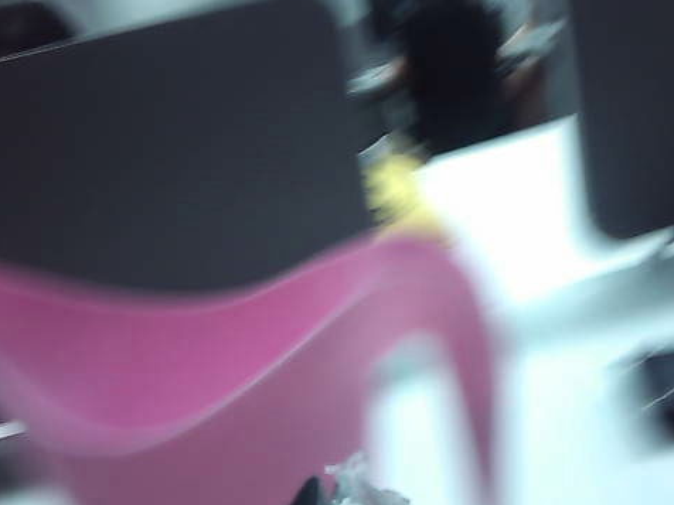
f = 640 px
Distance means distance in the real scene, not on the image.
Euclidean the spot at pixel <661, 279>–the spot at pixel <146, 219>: 20.3 inches
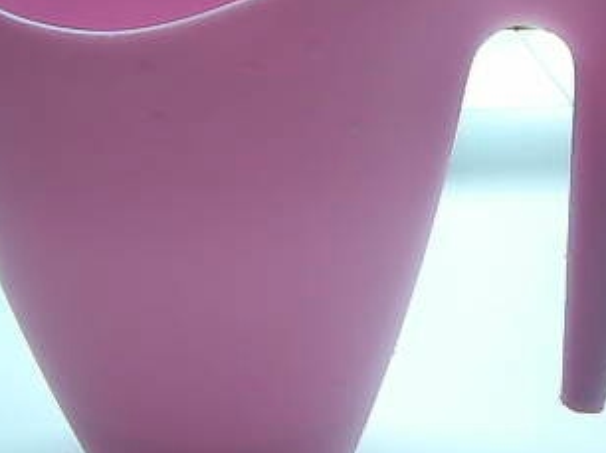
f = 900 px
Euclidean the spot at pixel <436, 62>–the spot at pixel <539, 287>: 10.6 inches
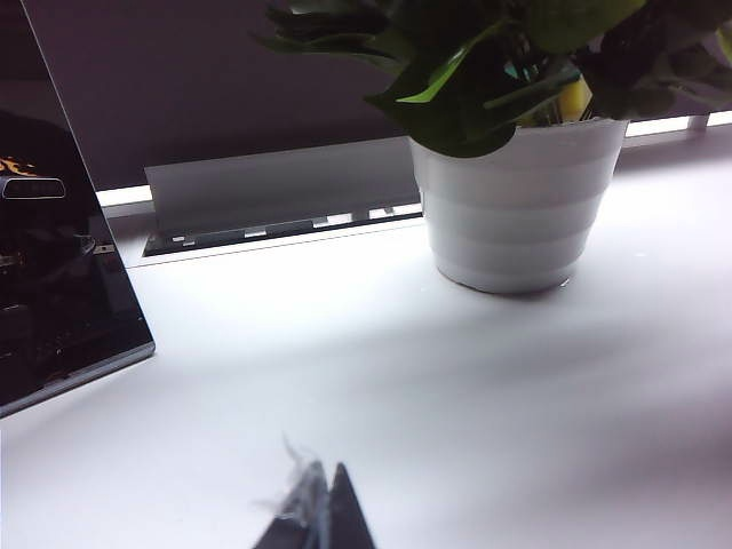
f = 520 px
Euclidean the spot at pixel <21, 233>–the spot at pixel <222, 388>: 5.8 inches
